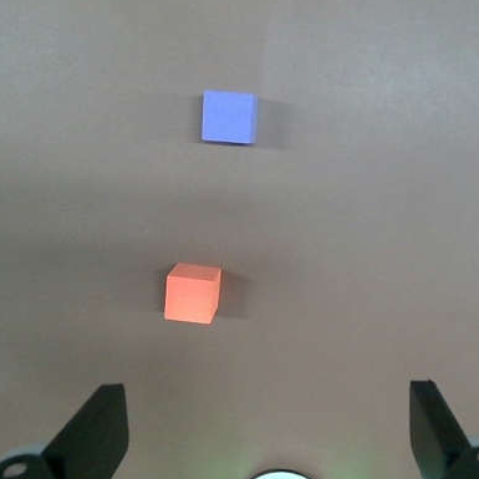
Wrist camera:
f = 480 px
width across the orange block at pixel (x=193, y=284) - 3 inches
